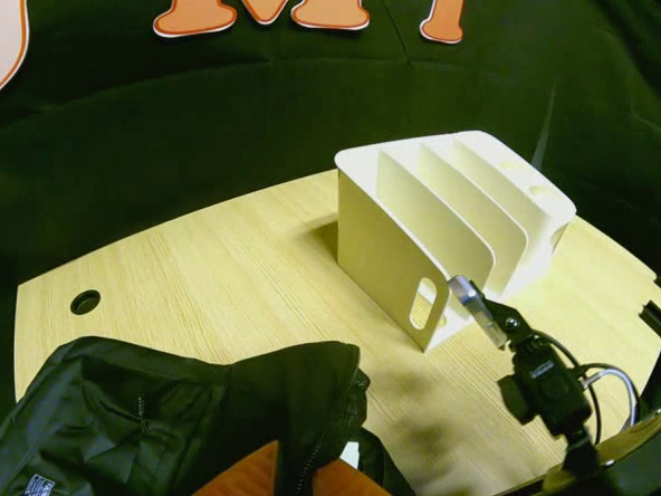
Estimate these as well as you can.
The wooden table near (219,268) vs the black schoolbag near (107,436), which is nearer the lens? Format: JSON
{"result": "black schoolbag"}

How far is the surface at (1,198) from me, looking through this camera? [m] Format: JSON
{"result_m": 0.377}

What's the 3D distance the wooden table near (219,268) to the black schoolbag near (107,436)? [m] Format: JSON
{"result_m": 0.343}

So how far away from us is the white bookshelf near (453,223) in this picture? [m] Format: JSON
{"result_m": 0.438}

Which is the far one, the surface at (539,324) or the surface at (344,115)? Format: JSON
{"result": "surface at (344,115)"}

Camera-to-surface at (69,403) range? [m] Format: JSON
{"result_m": 0.259}

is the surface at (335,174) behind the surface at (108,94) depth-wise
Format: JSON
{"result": true}

